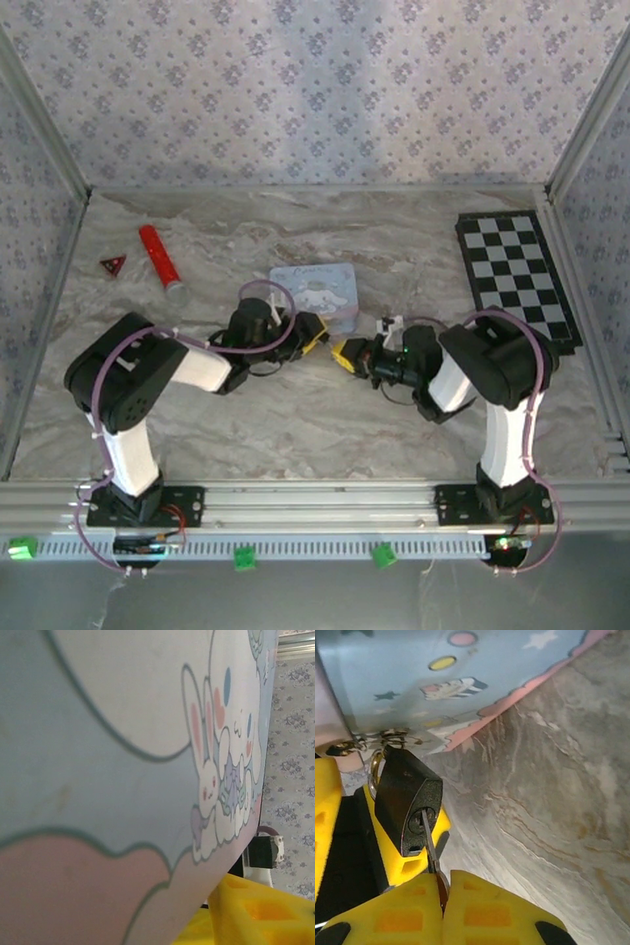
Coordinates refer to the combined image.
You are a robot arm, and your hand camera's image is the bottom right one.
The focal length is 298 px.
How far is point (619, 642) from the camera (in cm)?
6.1
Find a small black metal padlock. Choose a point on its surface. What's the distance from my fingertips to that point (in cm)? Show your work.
Where the fingertips would meet: pixel (442, 889), depth ≈ 9.3 cm
Small black metal padlock: pixel (408, 803), depth ≈ 10.6 cm
Ahead = object depth - fingertip depth = 10.6 - 9.3 = 1.3 cm
Right of the fingertips ≈ -1.2 cm
Down from the fingertips ≈ -2.6 cm
Total distance = sqrt(ahead^2 + right^2 + down^2) = sqrt(1.3^2 + (-1.2)^2 + (-2.6)^2) = 3.1 cm
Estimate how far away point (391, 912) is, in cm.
7.1
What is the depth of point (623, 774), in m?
0.07
